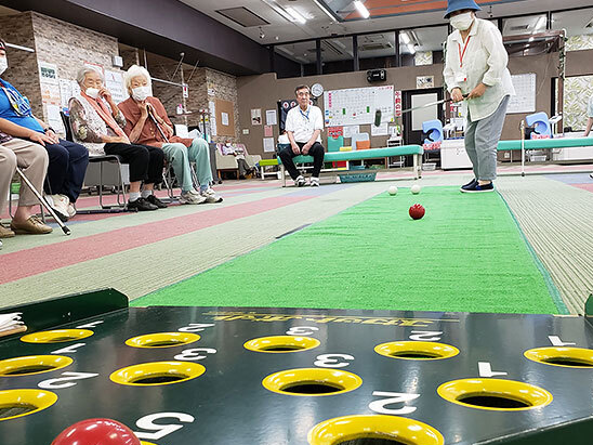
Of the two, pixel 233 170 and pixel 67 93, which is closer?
pixel 67 93

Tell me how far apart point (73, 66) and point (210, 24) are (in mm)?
4201

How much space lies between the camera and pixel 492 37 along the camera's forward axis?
14.5 feet

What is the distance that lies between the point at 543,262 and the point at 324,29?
44.7 ft

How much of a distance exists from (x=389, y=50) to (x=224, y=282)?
17.7 metres

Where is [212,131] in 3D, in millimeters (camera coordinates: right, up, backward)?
(-2144, 2312, -14305)

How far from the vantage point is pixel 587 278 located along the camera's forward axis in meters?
1.48

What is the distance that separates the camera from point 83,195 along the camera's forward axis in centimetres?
993

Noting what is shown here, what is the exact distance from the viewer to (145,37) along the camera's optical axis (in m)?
10.8

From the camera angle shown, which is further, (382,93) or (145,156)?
(382,93)

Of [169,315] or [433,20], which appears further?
[433,20]

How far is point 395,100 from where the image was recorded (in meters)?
15.2

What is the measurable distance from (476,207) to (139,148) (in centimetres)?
288

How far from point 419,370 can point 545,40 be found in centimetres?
1413

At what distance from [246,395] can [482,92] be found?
4278 millimetres

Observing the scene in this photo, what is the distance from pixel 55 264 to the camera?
227cm

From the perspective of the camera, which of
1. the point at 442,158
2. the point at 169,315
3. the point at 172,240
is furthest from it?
the point at 442,158

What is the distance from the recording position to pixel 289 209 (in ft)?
14.3

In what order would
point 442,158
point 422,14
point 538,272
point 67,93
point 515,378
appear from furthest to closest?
point 422,14, point 442,158, point 67,93, point 538,272, point 515,378

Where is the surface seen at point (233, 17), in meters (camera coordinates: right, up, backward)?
(-1.44, 4.64, -12.85)

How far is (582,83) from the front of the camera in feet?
50.5

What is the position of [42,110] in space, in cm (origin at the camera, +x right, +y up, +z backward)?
(-394, 173, -870)

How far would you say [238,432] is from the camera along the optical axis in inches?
21.5
